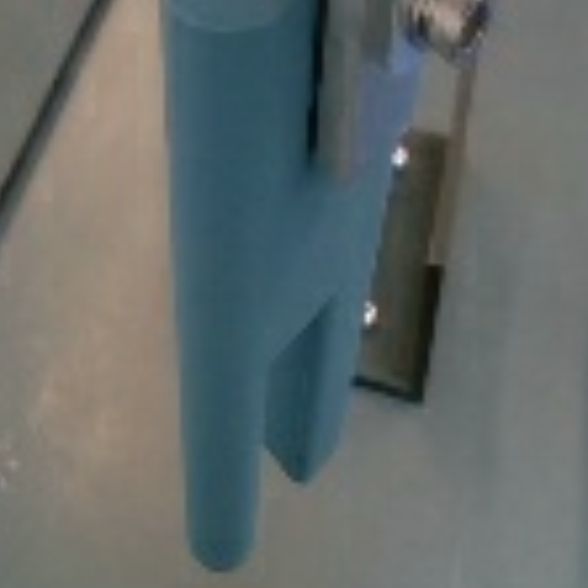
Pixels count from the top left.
point (415, 532)-point (230, 18) closer to camera = point (230, 18)
point (474, 373) depth from viewpoint (centimetres) = 38.0
lens-to-point (394, 7) distance (centimetres) = 11.5
depth reading for point (55, 447) (centimetres) = 36.5
point (447, 500) camera range (centimetres) = 35.3
point (421, 474) depth estimate (centimetres) = 35.8
